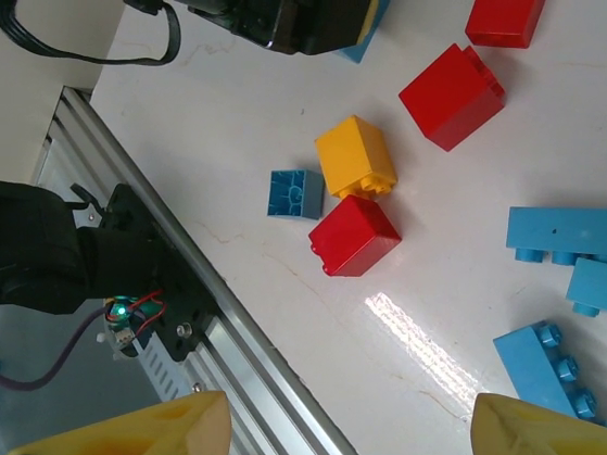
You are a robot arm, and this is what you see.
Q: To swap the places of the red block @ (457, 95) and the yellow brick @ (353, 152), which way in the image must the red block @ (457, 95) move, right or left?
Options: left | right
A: left
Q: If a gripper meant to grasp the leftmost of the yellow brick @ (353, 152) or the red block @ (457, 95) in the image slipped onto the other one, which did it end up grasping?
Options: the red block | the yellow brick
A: the red block
